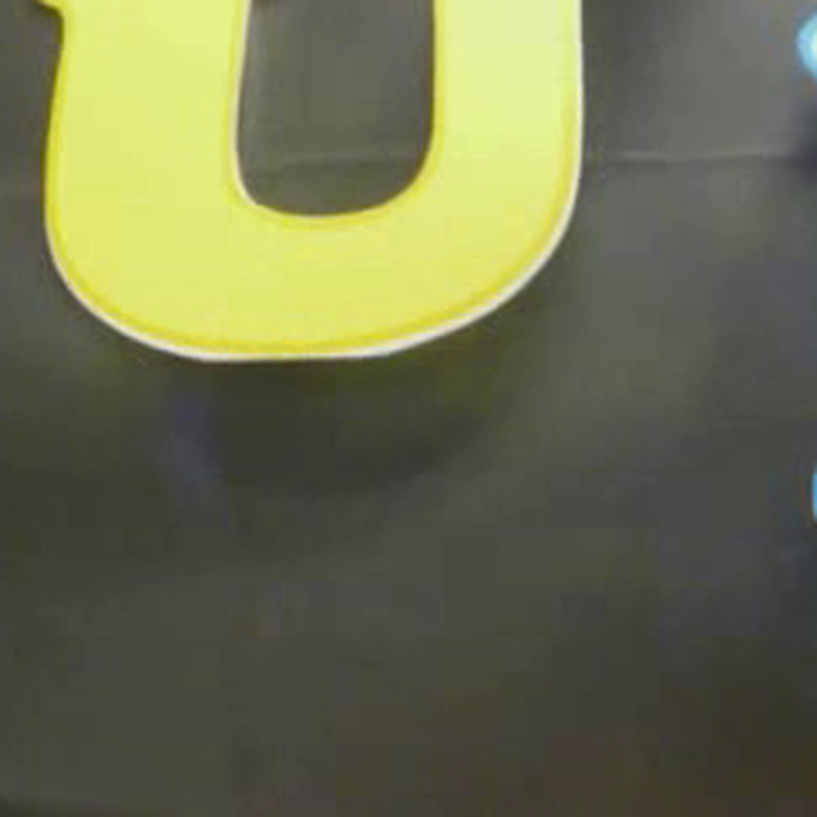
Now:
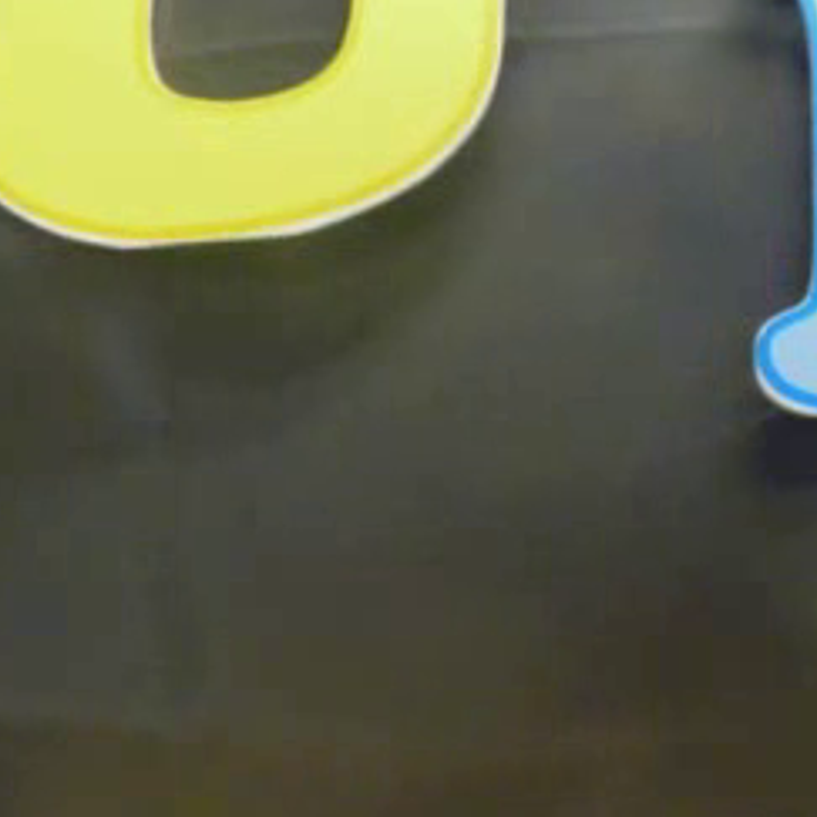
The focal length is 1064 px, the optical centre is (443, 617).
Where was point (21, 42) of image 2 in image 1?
[108, 143]
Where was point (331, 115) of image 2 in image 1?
[411, 237]
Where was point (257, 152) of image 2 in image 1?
[338, 271]
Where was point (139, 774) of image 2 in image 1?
out of view
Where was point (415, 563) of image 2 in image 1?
[477, 674]
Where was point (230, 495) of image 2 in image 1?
[301, 603]
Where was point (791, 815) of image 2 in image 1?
out of view
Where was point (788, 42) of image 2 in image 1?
out of view
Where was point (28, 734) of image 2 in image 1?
out of view
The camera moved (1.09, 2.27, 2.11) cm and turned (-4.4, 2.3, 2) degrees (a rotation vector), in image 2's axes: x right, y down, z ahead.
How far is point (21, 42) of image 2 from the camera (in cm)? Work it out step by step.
In image 1: (108, 143)
Lens distortion: too large to triangulate
Depth by eye ≈ 47.2 cm
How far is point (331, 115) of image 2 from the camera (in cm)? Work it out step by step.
In image 1: (411, 237)
Lens distortion: too large to triangulate
Depth by eye ≈ 47.7 cm
